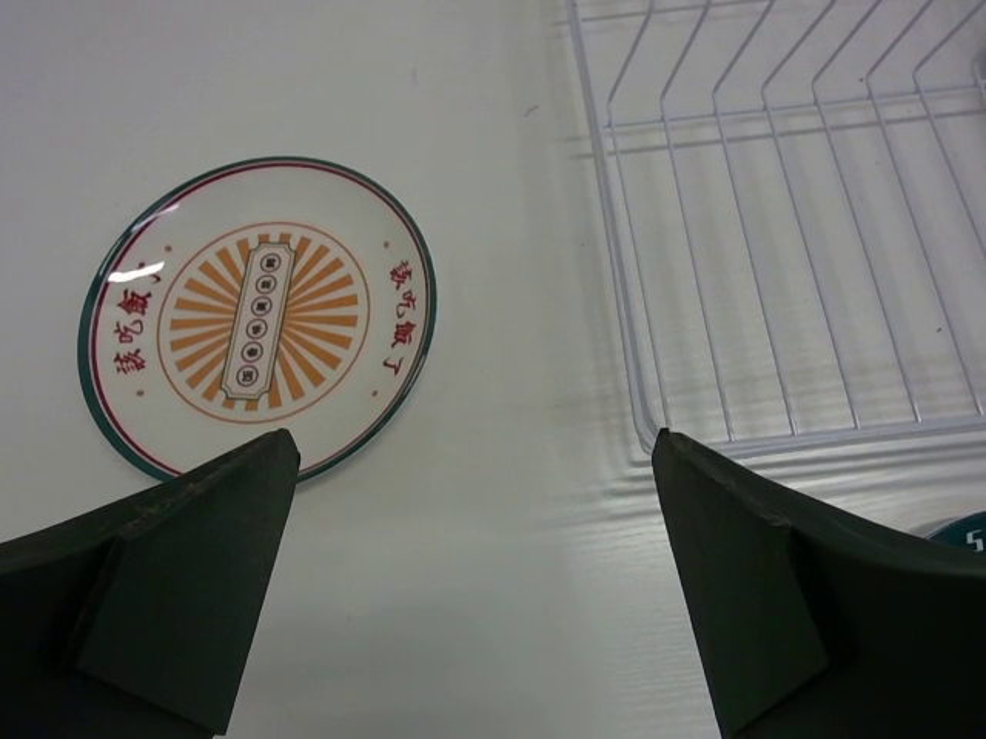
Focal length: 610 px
How far must you still advance to be level with the dish rack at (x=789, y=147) (millimeters)? roughly 260 mm
What lateral offset do the fingertips have to make up to be aligned with the dish rack (millimeters)? 188 mm to the right
